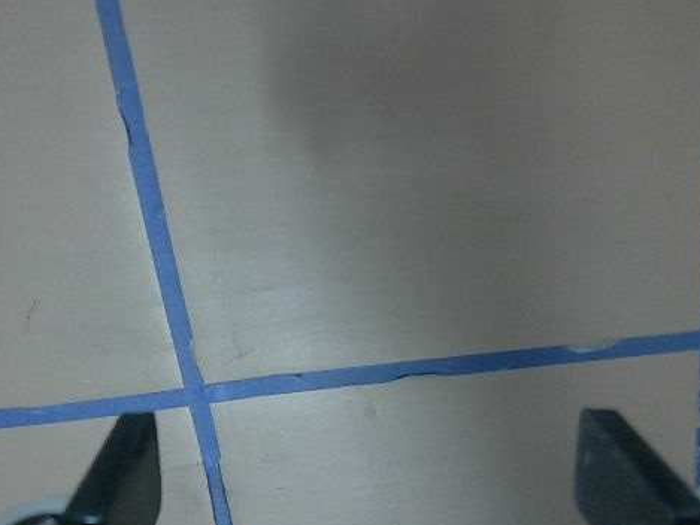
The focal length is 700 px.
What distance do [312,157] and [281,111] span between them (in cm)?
2.3

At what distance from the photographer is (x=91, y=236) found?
30.4 centimetres

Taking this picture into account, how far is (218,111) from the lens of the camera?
0.29 meters

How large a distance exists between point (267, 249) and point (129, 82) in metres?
0.09

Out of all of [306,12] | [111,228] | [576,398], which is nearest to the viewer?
[306,12]

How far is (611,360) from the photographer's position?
326 millimetres

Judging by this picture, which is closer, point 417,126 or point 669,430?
point 417,126

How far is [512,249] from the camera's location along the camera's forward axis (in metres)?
0.31

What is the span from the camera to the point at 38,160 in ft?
0.96

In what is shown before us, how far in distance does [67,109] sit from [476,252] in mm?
184

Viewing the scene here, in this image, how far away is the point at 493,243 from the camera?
307mm

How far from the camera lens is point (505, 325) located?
0.32 meters

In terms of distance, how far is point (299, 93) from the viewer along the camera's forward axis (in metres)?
0.28

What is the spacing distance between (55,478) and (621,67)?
0.32m

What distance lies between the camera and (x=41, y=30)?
0.28m

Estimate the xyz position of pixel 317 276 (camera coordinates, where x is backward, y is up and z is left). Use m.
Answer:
(-0.311, -0.006, 0.015)

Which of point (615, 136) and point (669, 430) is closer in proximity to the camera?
point (615, 136)

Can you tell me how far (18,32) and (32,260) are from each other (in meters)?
0.10

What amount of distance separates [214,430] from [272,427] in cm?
2.8

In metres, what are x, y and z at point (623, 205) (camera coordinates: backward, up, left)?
(-0.302, 0.024, -0.116)

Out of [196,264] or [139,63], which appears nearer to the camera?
[139,63]

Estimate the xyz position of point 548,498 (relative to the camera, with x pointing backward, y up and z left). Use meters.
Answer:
(-0.350, -0.117, -0.098)

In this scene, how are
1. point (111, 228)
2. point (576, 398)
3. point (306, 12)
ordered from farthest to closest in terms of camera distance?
1. point (576, 398)
2. point (111, 228)
3. point (306, 12)
